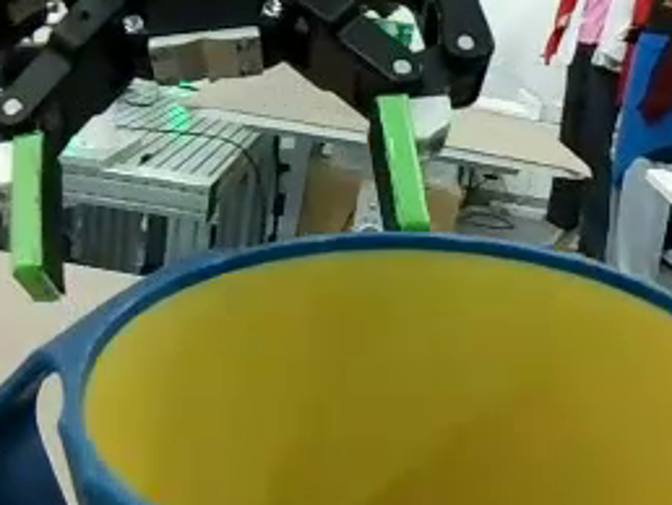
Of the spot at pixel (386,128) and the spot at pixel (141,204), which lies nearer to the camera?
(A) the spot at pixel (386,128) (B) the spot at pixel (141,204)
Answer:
(A)
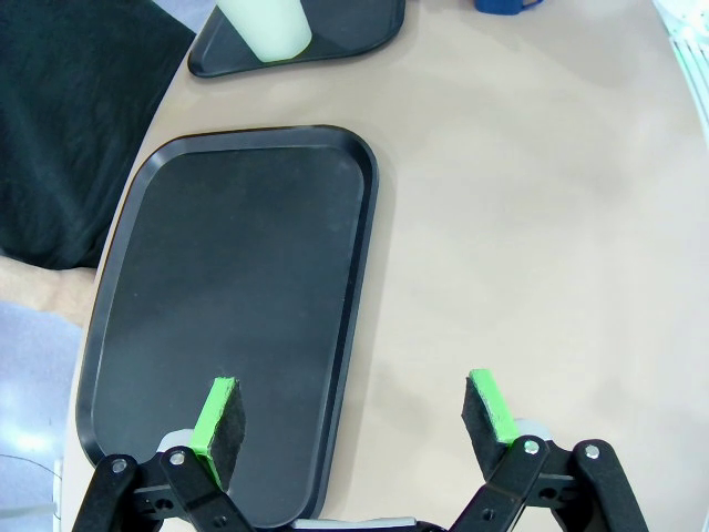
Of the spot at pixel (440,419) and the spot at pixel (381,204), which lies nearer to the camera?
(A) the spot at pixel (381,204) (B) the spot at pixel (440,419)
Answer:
(B)
